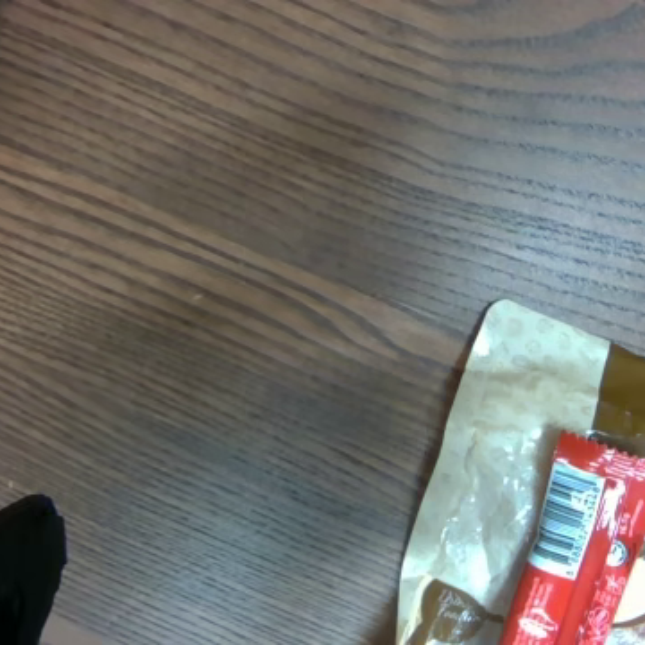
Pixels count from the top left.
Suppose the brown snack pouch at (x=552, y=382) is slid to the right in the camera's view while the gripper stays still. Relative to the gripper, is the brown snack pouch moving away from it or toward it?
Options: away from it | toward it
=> away from it
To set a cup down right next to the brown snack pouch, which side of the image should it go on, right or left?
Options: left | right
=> right
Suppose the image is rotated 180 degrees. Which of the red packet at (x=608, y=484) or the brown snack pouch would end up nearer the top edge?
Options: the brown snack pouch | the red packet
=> the red packet
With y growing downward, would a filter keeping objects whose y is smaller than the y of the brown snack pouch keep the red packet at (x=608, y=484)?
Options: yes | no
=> no
